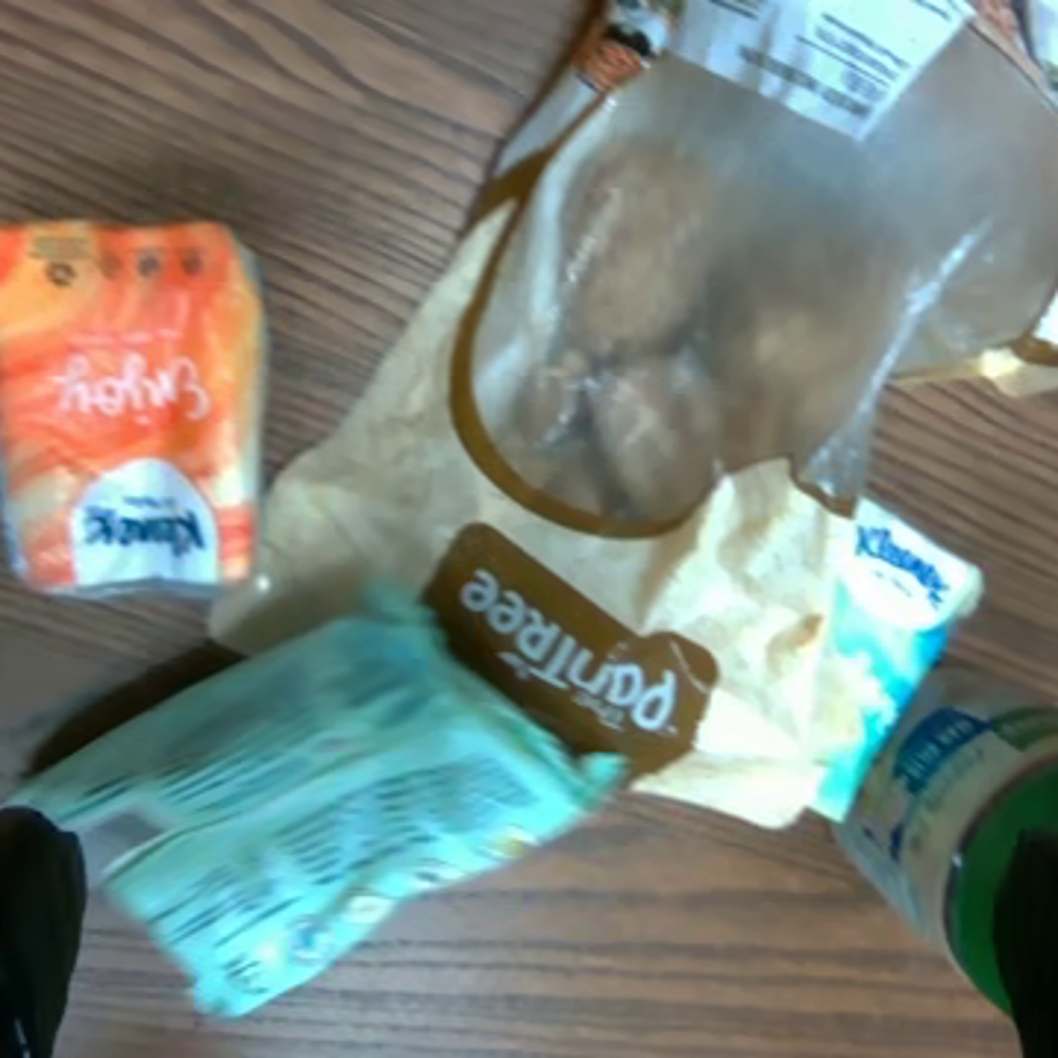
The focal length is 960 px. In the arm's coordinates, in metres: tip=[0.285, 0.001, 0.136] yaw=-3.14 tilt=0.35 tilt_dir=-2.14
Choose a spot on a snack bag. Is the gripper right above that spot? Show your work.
Snack bag: at (121, 307)
Going straight down, the gripper lands at: (419, 599)
Error right in the picture ≈ -0.058 m
Error up in the picture ≈ 0.061 m
Picture right, in the arm's axes = (cos(yaw), sin(yaw)) = (cos(-3.14), sin(-3.14)) = (-1.000, -0.002)
Picture up, in the arm's axes = (-sin(yaw), cos(yaw)) = (0.002, -1.000)
Move = error right × picture right + error up × picture up = -0.058 × (-1.000, -0.002) + 0.061 × (0.002, -1.000) = (0.058, -0.061) m
Target = tip + move = (0.285, 0.001) + (0.058, -0.061) = (0.343, -0.060) m
Distance to move = √(0.058² + (-0.061)²) = 0.084 m
Lined up (within 0.02 m)? 0.084 ≥ 0.02, so no
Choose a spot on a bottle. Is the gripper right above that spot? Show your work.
Bottle: at (997, 768)
Going straight down, the gripper lands at: (419, 599)
Error right in the picture ≈ 0.128 m
Error up in the picture ≈ -0.037 m
Picture right, in the arm's axes = (cos(yaw), sin(yaw)) = (cos(-3.14), sin(-3.14)) = (-1.000, -0.002)
Picture up, in the arm's axes = (-sin(yaw), cos(yaw)) = (0.002, -1.000)
Move = error right × picture right + error up × picture up = 0.128 × (-1.000, -0.002) + (-0.037) × (0.002, -1.000) = (-0.128, 0.037) m
Target = tip + move = (0.285, 0.001) + (-0.128, 0.037) = (0.157, 0.038) m
Distance to move = √((-0.128)² + 0.037²) = 0.133 m
Lined up (within 0.02 m)? 0.133 ≥ 0.02, so no
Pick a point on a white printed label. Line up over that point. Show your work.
White printed label: at (827, 57)
Going straight down, the gripper lands at: (419, 599)
Error right in the picture ≈ 0.073 m
Error up in the picture ≈ 0.107 m
Picture right, in the arm's axes = (cos(yaw), sin(yaw)) = (cos(-3.14), sin(-3.14)) = (-1.000, -0.002)
Picture up, in the arm's axes = (-sin(yaw), cos(yaw)) = (0.002, -1.000)
Move = error right × picture right + error up × picture up = 0.073 × (-1.000, -0.002) + 0.107 × (0.002, -1.000) = (-0.073, -0.107) m
Target = tip + move = (0.285, 0.001) + (-0.073, -0.107) = (0.212, -0.106) m
Distance to move = √((-0.073)² + (-0.107)²) = 0.130 m
Lined up before the move (within 0.02 m)? 0.130 ≥ 0.02, so no
